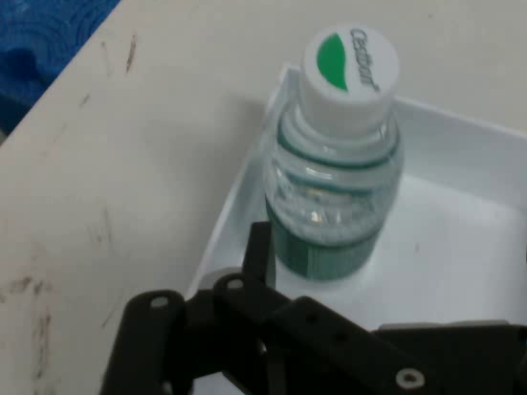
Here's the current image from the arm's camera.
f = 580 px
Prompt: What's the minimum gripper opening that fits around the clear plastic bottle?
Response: approx. 0.054 meters

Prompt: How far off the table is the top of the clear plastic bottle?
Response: approx. 0.183 meters

